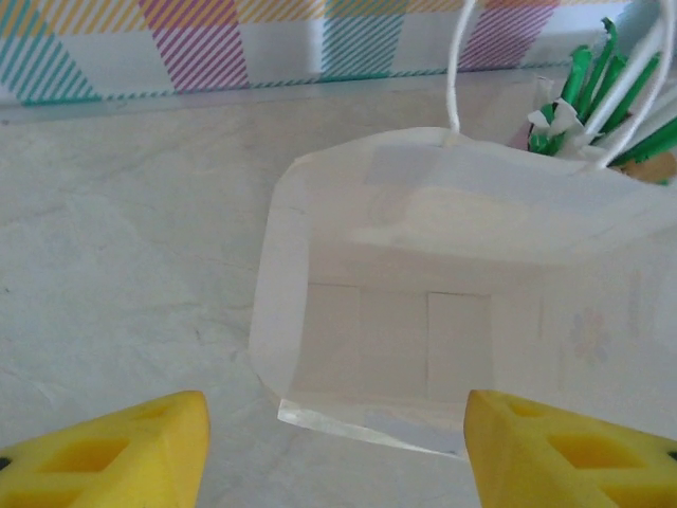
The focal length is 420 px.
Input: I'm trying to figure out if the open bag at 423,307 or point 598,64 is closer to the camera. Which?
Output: point 598,64
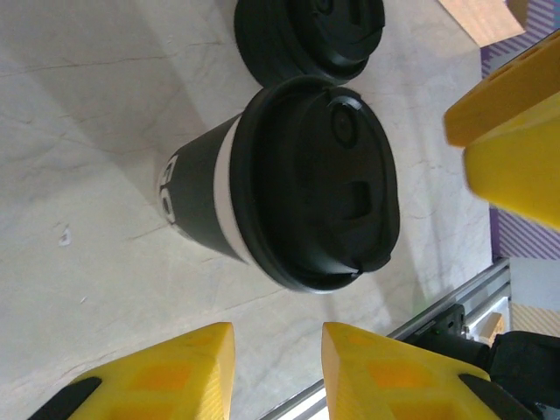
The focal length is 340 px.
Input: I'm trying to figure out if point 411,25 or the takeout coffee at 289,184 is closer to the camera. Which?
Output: takeout coffee at 289,184
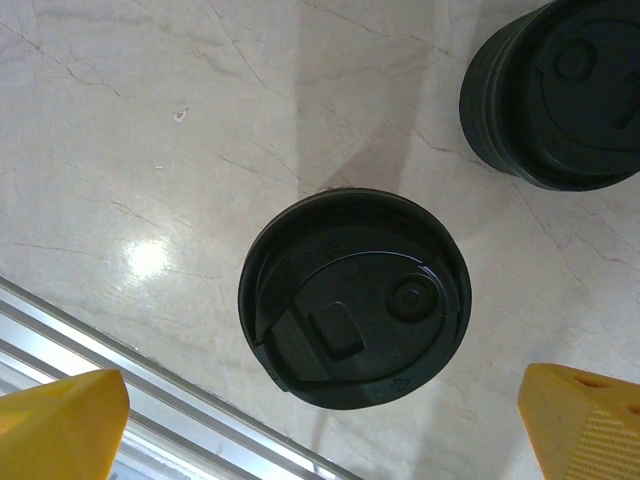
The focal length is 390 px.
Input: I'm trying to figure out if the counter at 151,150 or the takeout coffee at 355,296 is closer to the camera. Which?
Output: takeout coffee
